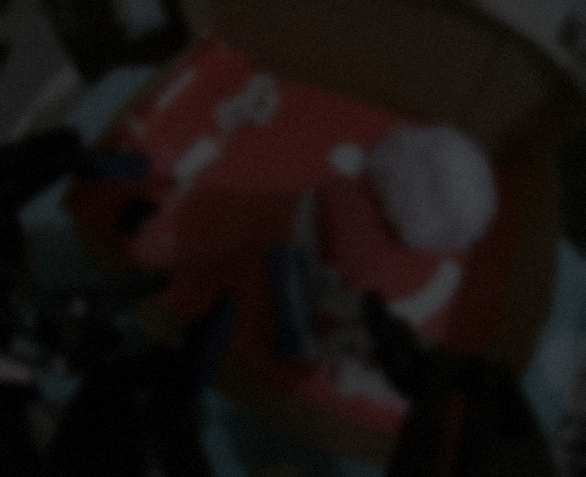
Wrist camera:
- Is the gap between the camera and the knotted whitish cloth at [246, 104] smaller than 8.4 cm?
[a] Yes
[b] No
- [b]
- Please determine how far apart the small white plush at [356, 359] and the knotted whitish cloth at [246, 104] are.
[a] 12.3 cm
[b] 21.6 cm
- [b]
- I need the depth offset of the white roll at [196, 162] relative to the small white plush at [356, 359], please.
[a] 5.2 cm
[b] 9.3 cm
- [a]
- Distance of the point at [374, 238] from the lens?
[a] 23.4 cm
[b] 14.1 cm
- [b]
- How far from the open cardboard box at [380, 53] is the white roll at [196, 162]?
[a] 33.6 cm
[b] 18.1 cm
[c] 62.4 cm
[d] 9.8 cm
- [b]
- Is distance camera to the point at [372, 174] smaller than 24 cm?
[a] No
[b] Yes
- [b]
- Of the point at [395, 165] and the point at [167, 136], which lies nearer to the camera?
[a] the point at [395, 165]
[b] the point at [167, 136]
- [a]
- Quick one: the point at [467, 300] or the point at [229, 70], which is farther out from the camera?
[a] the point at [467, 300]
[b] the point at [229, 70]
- [b]
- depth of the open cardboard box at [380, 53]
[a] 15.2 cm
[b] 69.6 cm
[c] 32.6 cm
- [a]
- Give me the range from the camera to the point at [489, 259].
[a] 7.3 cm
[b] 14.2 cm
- [b]
